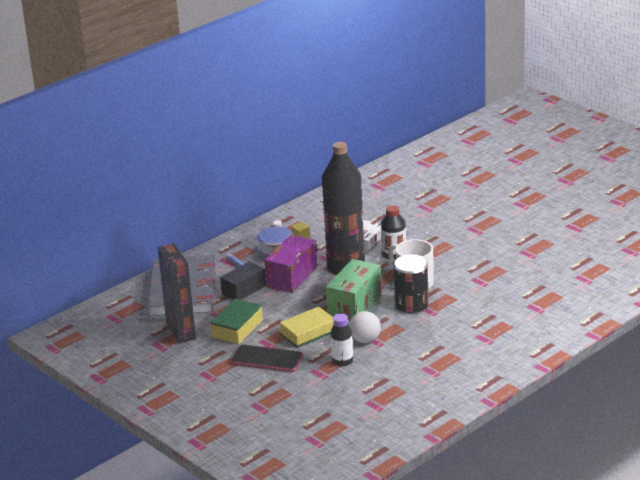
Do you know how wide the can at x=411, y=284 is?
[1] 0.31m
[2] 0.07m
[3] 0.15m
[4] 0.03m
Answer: 2
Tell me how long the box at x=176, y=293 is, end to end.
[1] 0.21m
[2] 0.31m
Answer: 1
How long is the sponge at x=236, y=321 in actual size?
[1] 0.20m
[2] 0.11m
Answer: 2
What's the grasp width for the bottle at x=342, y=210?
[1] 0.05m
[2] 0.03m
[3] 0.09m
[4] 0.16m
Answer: 3
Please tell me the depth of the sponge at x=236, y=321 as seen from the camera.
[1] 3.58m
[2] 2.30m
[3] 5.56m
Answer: 1
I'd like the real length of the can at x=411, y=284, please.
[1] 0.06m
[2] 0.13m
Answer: 2
